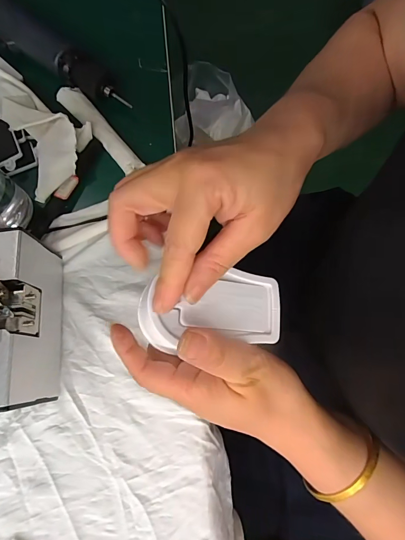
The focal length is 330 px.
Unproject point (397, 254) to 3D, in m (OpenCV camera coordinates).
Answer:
(0.224, -0.019, 0.385)

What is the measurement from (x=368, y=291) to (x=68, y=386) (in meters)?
0.337

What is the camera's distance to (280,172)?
0.192 metres

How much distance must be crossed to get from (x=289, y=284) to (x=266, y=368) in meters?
0.220

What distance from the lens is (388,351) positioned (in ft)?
1.255

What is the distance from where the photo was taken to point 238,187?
0.599 ft

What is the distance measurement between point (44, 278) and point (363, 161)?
1.125 ft

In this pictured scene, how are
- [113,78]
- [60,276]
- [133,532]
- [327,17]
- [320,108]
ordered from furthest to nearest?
[327,17], [113,78], [60,276], [133,532], [320,108]

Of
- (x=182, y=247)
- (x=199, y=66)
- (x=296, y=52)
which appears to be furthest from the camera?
(x=296, y=52)

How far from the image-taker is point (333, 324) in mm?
410

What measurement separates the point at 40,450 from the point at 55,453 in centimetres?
1.2

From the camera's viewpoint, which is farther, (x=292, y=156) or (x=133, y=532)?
(x=133, y=532)

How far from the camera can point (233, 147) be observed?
189 mm

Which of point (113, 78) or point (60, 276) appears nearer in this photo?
point (60, 276)

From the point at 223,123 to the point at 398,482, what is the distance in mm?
729

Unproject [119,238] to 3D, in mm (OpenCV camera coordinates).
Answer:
(-49, -19, 198)

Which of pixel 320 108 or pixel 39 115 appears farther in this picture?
pixel 39 115

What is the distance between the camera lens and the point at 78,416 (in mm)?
290

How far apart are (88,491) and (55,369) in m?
0.098

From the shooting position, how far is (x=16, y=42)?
366mm

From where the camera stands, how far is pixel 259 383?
0.700 ft

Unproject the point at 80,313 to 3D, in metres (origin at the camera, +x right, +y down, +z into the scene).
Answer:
(-0.112, 0.039, 0.310)

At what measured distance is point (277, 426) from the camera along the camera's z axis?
0.733 ft
